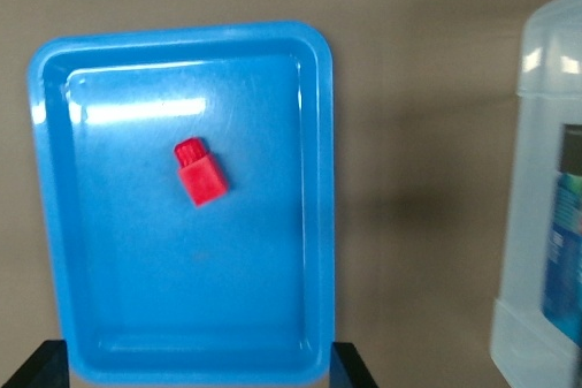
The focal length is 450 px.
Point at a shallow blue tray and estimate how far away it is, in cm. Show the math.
Position in the image: (178, 293)
Endpoints: (179, 30), (184, 384)
Span in the image = sqrt((184 - 179)^2 + (384 - 30)^2) = 354 px
Physical span ≈ 33.1 cm
Distance from the camera = focal length * physical span / span in the image = 450 * 33.1 / 354 = 42.1 cm
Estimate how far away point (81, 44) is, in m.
0.377
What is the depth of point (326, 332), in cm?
41.9
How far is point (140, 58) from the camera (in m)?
0.395
